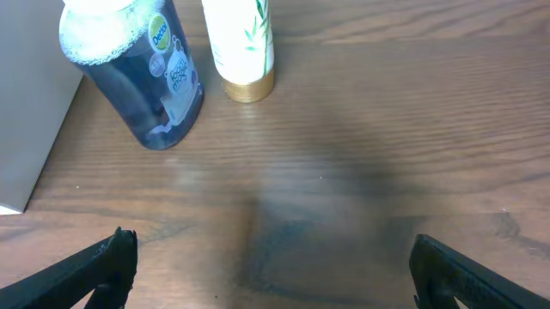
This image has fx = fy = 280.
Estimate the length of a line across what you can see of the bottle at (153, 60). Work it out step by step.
Physical span ≈ 6.7 cm
Edge pixels: (94, 81), (188, 49)
Span in the image = √((188 - 94)² + (81 - 49)²) = 99 px
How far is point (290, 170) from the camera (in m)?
0.208
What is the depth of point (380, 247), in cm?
17.7
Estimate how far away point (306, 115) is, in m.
0.233
